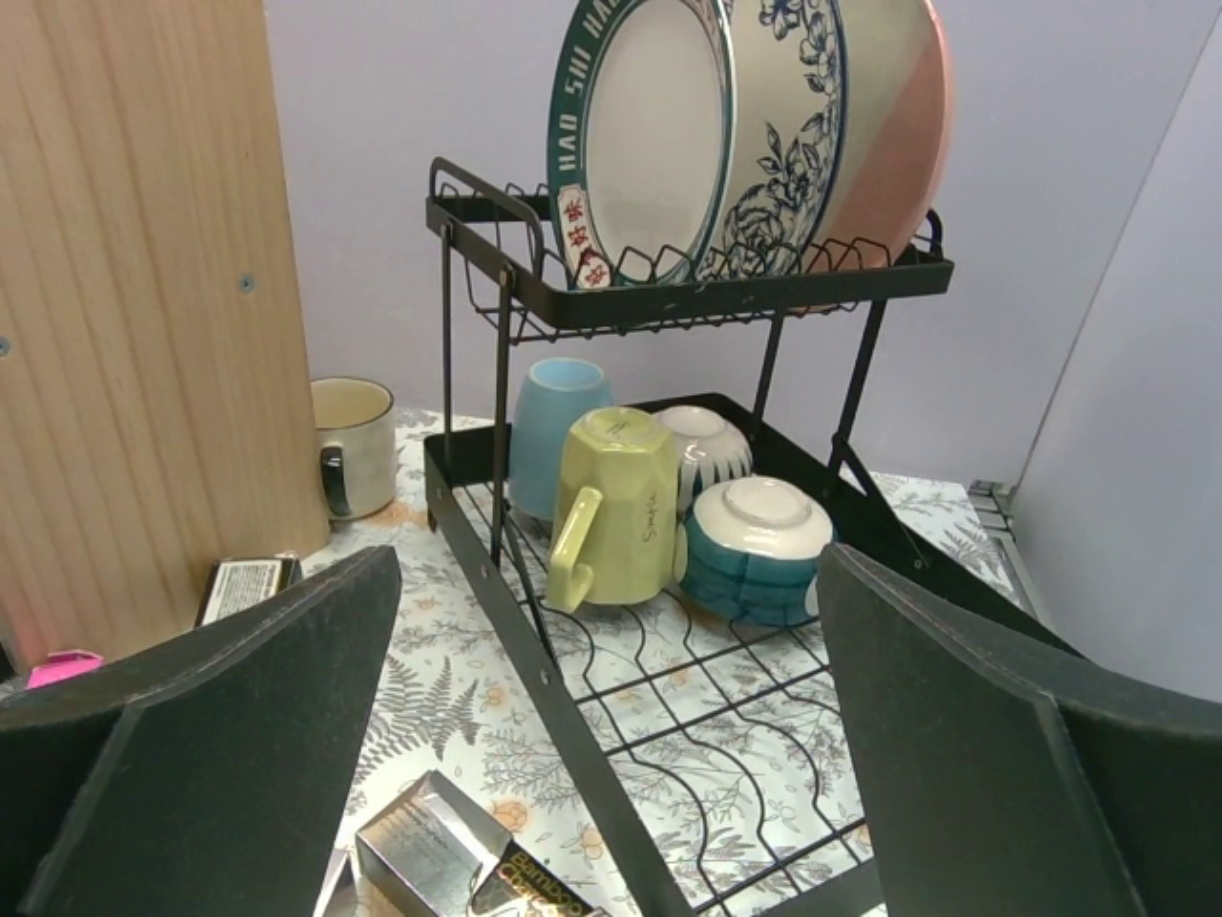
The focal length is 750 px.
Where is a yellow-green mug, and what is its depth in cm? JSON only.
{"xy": [613, 549], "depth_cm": 46.5}
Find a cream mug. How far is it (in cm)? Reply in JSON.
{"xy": [354, 409], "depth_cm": 59.2}
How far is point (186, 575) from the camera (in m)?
0.457
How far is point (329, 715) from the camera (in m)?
0.113
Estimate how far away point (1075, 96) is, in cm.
55.4
